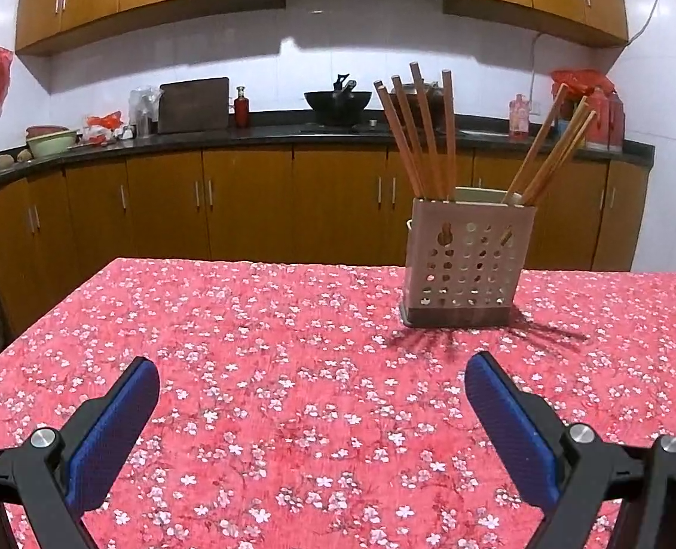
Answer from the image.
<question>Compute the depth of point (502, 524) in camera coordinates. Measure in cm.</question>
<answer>around 18.1 cm</answer>
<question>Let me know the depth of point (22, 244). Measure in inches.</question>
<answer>around 44.3 in</answer>
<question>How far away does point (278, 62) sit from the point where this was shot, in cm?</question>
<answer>around 173.6 cm</answer>
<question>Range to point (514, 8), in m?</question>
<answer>around 1.355 m</answer>
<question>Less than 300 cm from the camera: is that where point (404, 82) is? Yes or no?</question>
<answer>yes</answer>
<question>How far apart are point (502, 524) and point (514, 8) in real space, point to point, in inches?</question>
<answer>around 81.6 in</answer>
